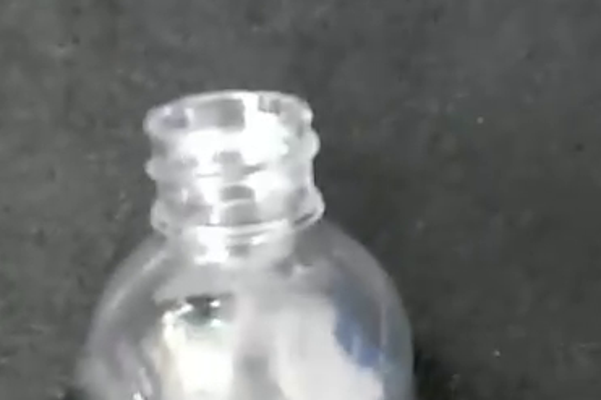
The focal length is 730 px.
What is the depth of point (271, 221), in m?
0.101
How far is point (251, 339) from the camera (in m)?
0.100
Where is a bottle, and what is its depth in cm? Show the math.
Location: (248, 358)
Endpoints: (80, 374), (410, 374)
Span in pixels = 410 - 80 = 330 px
Actual span ~ 4.9 cm
Depth = focal length * actual span / span in pixels = 730 * 4.9 / 330 = 10.8 cm
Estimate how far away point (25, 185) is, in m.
0.110
